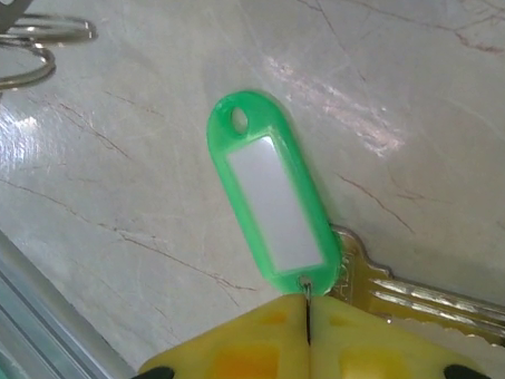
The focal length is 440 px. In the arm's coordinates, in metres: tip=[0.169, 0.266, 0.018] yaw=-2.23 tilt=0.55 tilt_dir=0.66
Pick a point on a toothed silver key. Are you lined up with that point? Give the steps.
Toothed silver key: at (440, 312)
Going straight down, the gripper lands at: (330, 294)
Gap right in the picture ≈ 0.025 m
Gap up in the picture ≈ 0.005 m, ignoring height (the point only appears below the landing spot because of the viewpoint)
Picture right, in the arm's axes = (cos(yaw), sin(yaw)) = (cos(-2.23), sin(-2.23)) = (-0.612, -0.790)
Picture up, in the arm's axes = (-sin(yaw), cos(yaw)) = (0.790, -0.612)
Move = gap right × picture right + gap up × picture up = 0.025 × (-0.612, -0.790) + 0.005 × (0.790, -0.612) = (-0.011, -0.023) m
New position = tip + move = (0.169, 0.266) + (-0.011, -0.023) = (0.158, 0.243) m
Distance to move = √((-0.011)² + (-0.023)²) = 0.025 m
Lined up (within 0.02 m)? 0.025 ≥ 0.02, so no
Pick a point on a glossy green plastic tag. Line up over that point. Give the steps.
Glossy green plastic tag: at (273, 198)
Going straight down, the gripper lands at: (330, 294)
Gap right in the picture ≈ -0.012 m
Gap up in the picture ≈ 0.024 m
Picture right, in the arm's axes = (cos(yaw), sin(yaw)) = (cos(-2.23), sin(-2.23)) = (-0.612, -0.790)
Picture up, in the arm's axes = (-sin(yaw), cos(yaw)) = (0.790, -0.612)
Move = gap right × picture right + gap up × picture up = -0.012 × (-0.612, -0.790) + 0.024 × (0.790, -0.612) = (0.026, -0.005) m
New position = tip + move = (0.169, 0.266) + (0.026, -0.005) = (0.195, 0.261) m
Distance to move = √(0.026² + (-0.005)²) = 0.026 m
Lined up before moving (within 0.02 m)? 0.026 ≥ 0.02, so no
